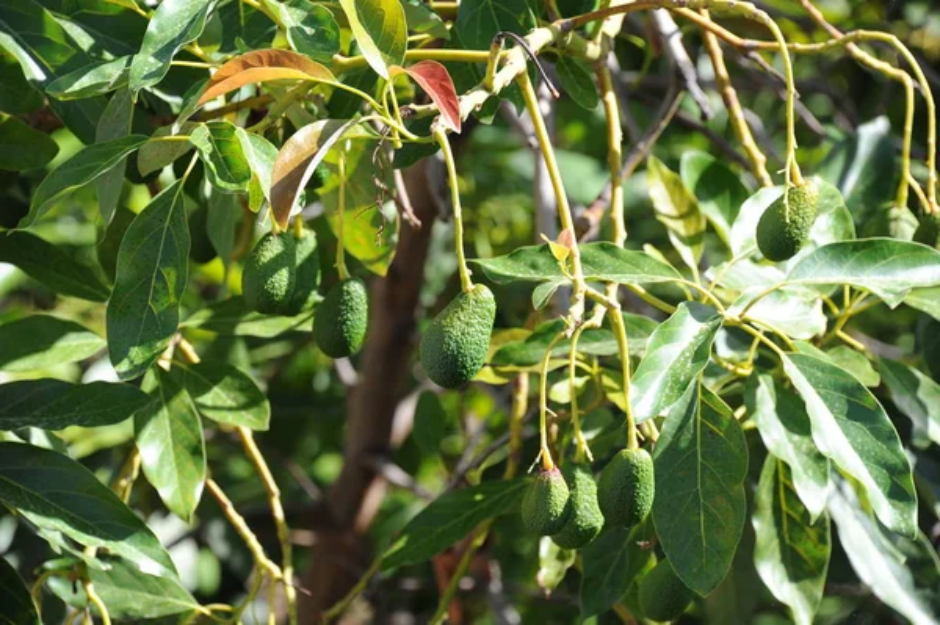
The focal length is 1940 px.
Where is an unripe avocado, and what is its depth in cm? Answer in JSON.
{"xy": [459, 339], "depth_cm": 127.9}
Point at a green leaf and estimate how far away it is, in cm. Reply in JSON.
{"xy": [701, 489], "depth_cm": 145.8}
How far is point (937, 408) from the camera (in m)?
1.68
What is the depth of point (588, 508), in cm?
135.3
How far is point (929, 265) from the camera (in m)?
1.43
